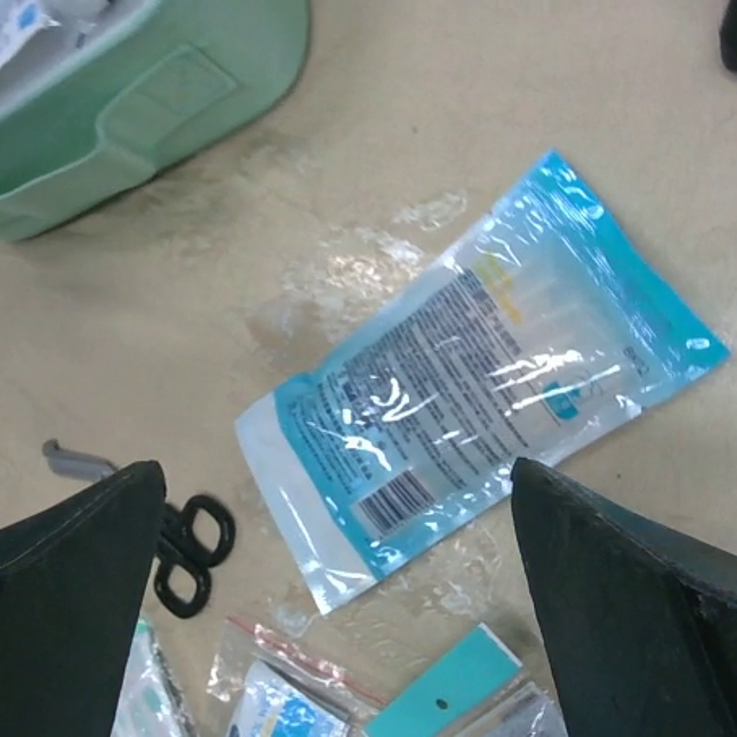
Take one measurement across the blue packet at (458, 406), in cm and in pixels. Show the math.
Actual size ~ 17.4 cm
Endpoints: (290, 551), (637, 255)
Apparent size = sqrt((637 - 290)**2 + (551 - 255)**2) = 456 px
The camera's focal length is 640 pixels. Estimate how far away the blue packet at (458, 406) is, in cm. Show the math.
Distance = focal length * actual size / apparent size = 640 * 17.4 / 456 = 24.4 cm
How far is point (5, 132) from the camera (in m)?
0.28
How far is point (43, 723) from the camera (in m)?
0.09
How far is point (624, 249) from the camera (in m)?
0.21
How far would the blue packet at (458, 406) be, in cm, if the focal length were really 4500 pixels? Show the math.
Distance = focal length * actual size / apparent size = 4500 * 17.4 / 456 = 171.7 cm
